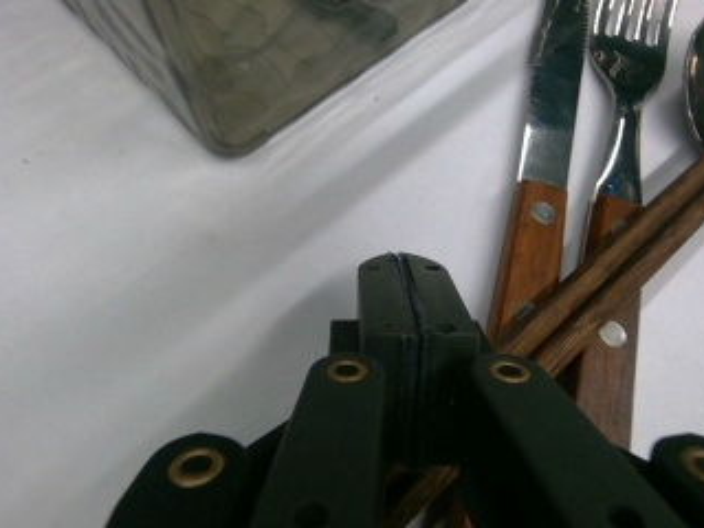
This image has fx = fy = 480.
Any idea how far pixel (210, 203) is from the chopsticks at (661, 207)? A rough figure will do.
5 in.

What is the Euclidean distance between pixel (401, 177) and pixel (67, 243)? A rough figure will do.
4 in.

Distance from camera to the chopsticks at (661, 207): does it exceed 6 in? True or false?
False.

